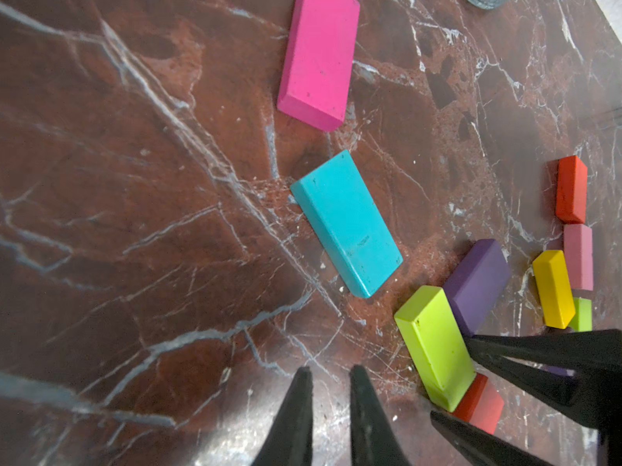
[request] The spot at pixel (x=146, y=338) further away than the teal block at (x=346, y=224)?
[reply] nope
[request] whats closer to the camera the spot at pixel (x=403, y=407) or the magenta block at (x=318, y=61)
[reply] Pretty sure it's the magenta block at (x=318, y=61).
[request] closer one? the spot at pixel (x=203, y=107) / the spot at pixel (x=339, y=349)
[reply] The spot at pixel (x=203, y=107) is nearer.
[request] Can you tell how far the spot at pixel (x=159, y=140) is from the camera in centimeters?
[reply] I'd estimate 10.1 cm.
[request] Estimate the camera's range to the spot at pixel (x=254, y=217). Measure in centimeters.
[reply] 11.4 cm from the camera.
